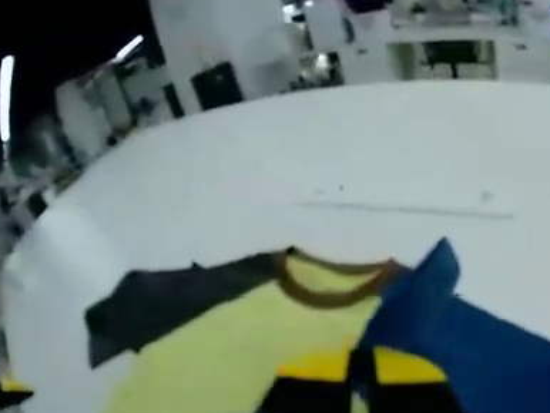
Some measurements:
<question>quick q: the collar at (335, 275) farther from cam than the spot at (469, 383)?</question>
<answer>Yes.</answer>
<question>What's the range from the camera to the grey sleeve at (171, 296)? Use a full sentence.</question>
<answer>The camera depth at the grey sleeve at (171, 296) is 37.0 centimeters.</answer>
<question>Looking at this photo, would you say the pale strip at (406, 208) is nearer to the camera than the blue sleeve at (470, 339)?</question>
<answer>No.</answer>
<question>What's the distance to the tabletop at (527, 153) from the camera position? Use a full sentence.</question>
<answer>From the viewpoint of this photo, the tabletop at (527, 153) is 33.7 centimeters away.</answer>
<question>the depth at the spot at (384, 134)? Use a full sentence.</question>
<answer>In this image, the depth of the spot at (384, 134) is roughly 53.8 centimeters.</answer>
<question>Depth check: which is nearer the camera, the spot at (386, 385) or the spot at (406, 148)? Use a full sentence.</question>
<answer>Measured from the camera, the closer of the spot at (386, 385) and the spot at (406, 148) is the spot at (386, 385).</answer>
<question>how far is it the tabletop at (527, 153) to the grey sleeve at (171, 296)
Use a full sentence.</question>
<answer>The distance separating the tabletop at (527, 153) and the grey sleeve at (171, 296) is roughly 56.6 centimeters.</answer>
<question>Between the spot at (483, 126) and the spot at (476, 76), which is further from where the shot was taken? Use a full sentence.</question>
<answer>Comparing the spot at (476, 76) with the spot at (483, 126), the object at greater depth is the spot at (476, 76).</answer>
